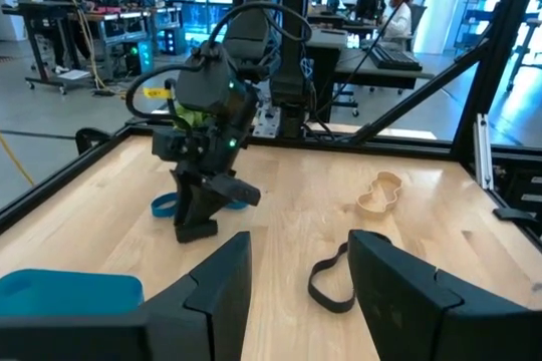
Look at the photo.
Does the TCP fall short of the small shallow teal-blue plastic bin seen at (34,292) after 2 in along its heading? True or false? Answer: true
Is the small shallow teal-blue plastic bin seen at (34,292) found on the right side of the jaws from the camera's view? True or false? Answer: false
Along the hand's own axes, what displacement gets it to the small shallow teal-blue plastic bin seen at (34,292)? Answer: 8.7 in to the left / 5.4 in down / 5.6 in forward
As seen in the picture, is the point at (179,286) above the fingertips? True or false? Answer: false
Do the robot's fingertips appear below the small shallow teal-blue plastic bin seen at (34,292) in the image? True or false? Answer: false
